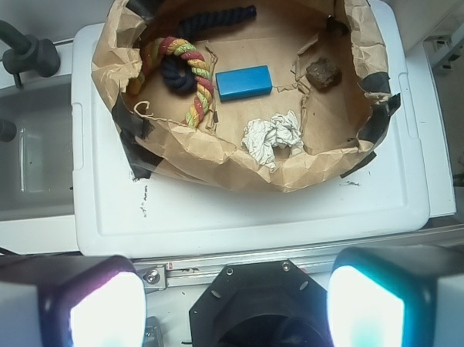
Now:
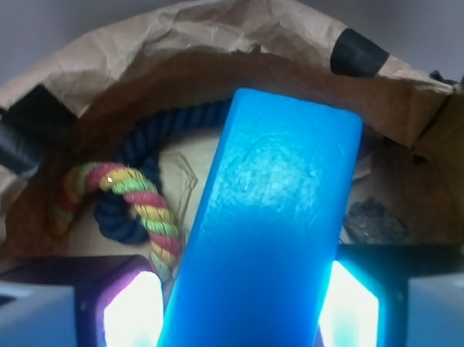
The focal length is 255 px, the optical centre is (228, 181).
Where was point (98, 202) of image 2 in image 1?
[163, 65]
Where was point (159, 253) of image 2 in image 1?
[203, 91]
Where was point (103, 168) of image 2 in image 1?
[170, 39]
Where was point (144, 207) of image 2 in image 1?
[195, 60]
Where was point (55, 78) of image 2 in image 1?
out of view
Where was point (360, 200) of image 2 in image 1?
[315, 61]
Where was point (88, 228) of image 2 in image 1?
[154, 87]
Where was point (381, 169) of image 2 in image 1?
[326, 43]
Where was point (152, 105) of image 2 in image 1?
[191, 10]
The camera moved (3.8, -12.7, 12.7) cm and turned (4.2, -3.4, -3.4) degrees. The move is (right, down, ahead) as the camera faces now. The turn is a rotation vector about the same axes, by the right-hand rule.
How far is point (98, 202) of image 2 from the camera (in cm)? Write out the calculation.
In image 1: (163, 65)
Lens distortion: small
With the camera's turn undone = (163, 65) rotated by (-4.2, 3.4, 3.4) degrees = (187, 85)
Parallax in y = 85 - 202 = -117 px
Pixels from centre = 85 - 181 = -96 px
Depth = (focal length * move down - pixels from centre * move ahead) / parallax = (255 * (-12.7) - (-96) * 12.7) / (-117) = (-3238.5 - (-1219.2)) / (-117) = -2019.3 / (-117) = 17.3 cm
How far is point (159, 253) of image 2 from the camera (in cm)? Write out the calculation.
In image 1: (203, 91)
Lens distortion: small
With the camera's turn undone = (203, 91) rotated by (-4.2, 3.4, 3.4) degrees = (223, 111)
Parallax in y = 111 - 253 = -142 px
Pixels from centre = 111 - 181 = -70 px
Depth = (focal length * move down - pixels from centre * move ahead) / parallax = (255 * (-12.7) - (-70) * 12.7) / (-142) = (-3238.5 - (-889)) / (-142) = -2349.5 / (-142) = 16.5 cm
